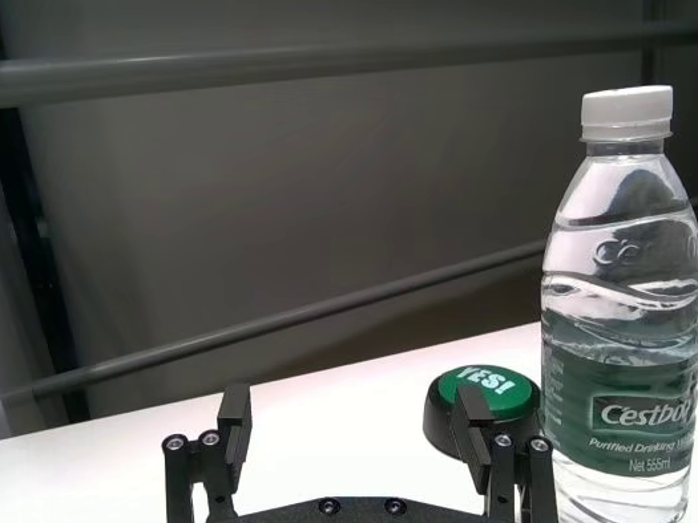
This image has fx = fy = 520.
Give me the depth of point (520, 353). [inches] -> 19.6 inches.
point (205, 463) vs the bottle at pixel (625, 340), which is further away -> Probably the bottle at pixel (625, 340).
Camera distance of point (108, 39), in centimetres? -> Close to 71.3 centimetres.
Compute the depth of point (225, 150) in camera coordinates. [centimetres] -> Somewhere near 85.0 centimetres.
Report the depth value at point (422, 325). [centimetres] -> The camera is 108.9 centimetres from point (422, 325).
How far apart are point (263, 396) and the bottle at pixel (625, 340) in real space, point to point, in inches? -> Close to 12.9 inches.
